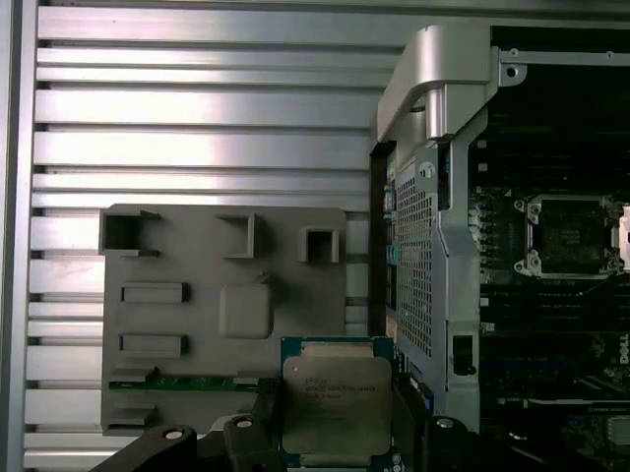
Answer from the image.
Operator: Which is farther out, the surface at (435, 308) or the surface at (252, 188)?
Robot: surface at (252, 188)
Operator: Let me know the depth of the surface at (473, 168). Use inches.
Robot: 13.3
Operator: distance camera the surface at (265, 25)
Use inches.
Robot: 14.5
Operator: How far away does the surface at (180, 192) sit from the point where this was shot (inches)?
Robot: 14.3
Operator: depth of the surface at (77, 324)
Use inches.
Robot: 14.1
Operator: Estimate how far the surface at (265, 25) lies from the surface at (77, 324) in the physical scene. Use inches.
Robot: 13.1
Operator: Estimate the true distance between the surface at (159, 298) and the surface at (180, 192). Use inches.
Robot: 3.9
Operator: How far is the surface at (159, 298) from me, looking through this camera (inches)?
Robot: 13.5
